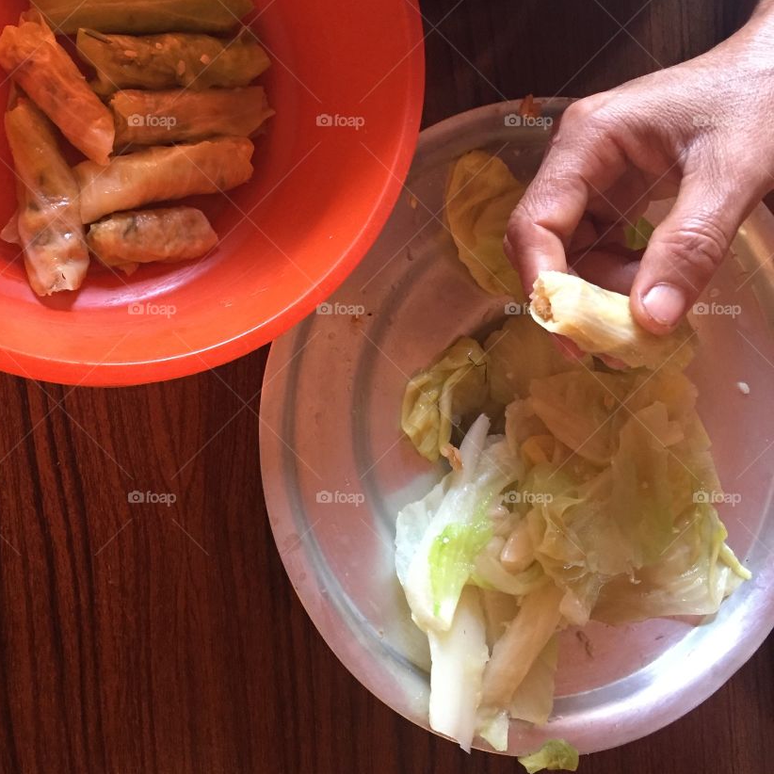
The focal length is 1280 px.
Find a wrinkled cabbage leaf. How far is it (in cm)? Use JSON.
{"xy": [484, 219], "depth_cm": 58.9}
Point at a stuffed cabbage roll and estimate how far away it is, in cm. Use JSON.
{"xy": [145, 1], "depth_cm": 58.4}
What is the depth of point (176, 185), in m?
0.588
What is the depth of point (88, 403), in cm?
59.2
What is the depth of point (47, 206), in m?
0.575
